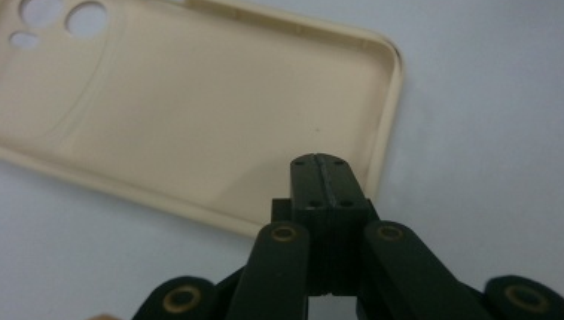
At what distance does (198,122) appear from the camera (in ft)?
0.409

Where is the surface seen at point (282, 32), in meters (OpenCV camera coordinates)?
(0.000, -0.053, 0.135)

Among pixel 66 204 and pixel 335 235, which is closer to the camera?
pixel 335 235

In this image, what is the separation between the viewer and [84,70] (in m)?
0.131

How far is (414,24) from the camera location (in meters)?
0.136

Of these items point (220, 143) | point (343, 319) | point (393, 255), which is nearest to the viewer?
point (393, 255)

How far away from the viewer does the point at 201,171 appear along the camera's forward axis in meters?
0.120

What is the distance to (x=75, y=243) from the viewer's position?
4.46 inches

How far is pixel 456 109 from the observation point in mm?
125

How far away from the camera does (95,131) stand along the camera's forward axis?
0.124m

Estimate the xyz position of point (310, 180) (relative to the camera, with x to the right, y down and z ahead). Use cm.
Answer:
(0.7, 0.5, 8.4)

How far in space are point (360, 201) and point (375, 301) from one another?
21 mm

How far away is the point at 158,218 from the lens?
115 millimetres

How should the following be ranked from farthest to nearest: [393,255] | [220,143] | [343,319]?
[220,143]
[343,319]
[393,255]

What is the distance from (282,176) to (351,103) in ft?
0.131

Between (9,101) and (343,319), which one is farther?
(9,101)

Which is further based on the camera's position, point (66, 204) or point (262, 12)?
point (262, 12)

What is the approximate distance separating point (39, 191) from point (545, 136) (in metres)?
0.191

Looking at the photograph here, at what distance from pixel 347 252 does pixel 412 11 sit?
0.115 meters

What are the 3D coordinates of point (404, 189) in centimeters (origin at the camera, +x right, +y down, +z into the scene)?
(4.5, 1.1, 11.7)

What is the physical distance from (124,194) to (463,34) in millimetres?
150

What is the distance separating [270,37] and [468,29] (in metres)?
0.085

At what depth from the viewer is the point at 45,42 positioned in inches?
5.31
